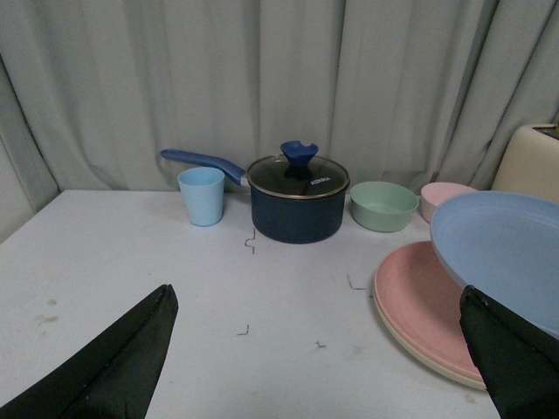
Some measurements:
In the left-right direction, how far is the pink plate located at (x=416, y=292) from the fingers? Tell me briefly. About 172 mm to the right.
How far forward along the approach axis does the pink plate located at (x=416, y=292) sit relative to the gripper's fingertips? Answer in a sentence. I'd say 268 mm.
How far across, left or right, is the blue plate located at (x=495, y=239) from the jaws? Reply in plain English. Roughly 249 mm to the right for the blue plate located at (x=495, y=239).
